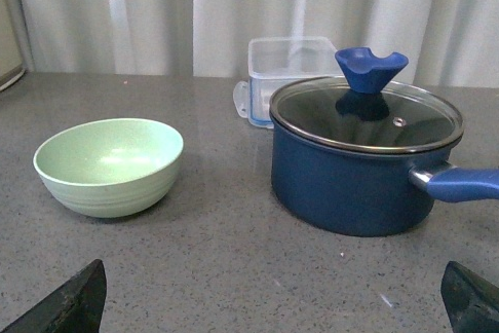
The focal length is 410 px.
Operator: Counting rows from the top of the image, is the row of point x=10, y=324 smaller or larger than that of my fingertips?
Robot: Larger.
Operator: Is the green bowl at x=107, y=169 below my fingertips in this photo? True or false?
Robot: False.
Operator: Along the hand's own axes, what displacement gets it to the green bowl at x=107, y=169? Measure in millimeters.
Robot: 141 to the left, 136 down, 302 forward
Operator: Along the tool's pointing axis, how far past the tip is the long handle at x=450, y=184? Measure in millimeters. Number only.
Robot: 168
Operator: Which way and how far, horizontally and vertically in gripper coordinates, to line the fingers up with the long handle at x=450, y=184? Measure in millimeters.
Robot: 143 to the right, 75 down
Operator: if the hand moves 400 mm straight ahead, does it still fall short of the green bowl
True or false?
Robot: False.
